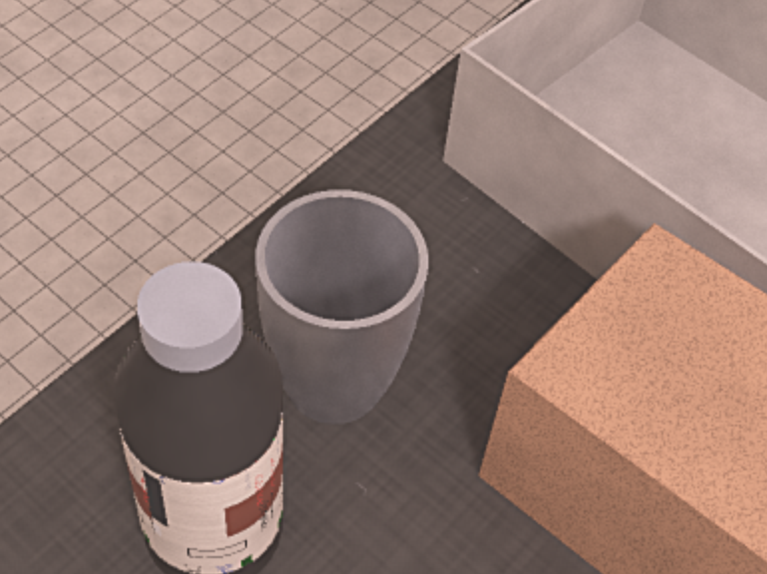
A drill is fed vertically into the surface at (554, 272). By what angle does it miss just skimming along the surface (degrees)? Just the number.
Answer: 90
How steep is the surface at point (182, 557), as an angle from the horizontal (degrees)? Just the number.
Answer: 90
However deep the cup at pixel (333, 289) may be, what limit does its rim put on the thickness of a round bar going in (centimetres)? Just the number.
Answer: 5.6
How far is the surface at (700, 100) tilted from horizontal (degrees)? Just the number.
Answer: 0
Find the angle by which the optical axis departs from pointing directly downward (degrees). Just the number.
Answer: 36
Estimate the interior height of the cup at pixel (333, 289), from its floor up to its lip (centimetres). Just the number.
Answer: 8.1
